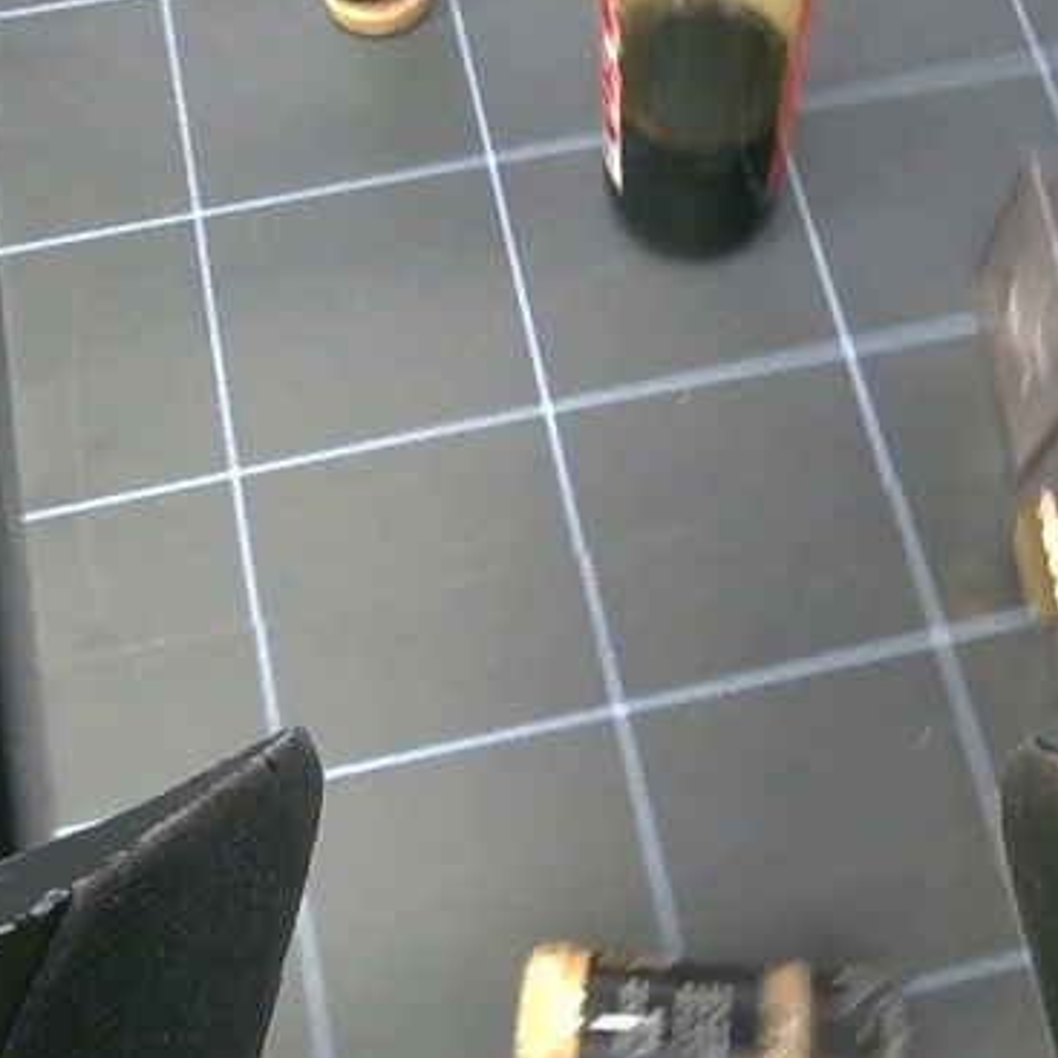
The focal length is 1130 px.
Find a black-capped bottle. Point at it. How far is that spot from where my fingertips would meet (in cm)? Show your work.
Where the fingertips would meet: at (654, 769), depth: about 14.9 cm
Black-capped bottle: at (707, 27), depth: about 30.5 cm
Ahead = object depth - fingertip depth = 30.5 - 14.9 = 15.6 cm
Right of the fingertips: about 1.1 cm
Down from the fingertips: about -18.2 cm
Distance = sqrt(ahead^2 + right^2 + down^2) = sqrt(15.6^2 + 1.1^2 + (-18.2)^2) = 24.0 cm
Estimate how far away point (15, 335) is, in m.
0.393
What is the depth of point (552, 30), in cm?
43.3
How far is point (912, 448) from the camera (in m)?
0.391
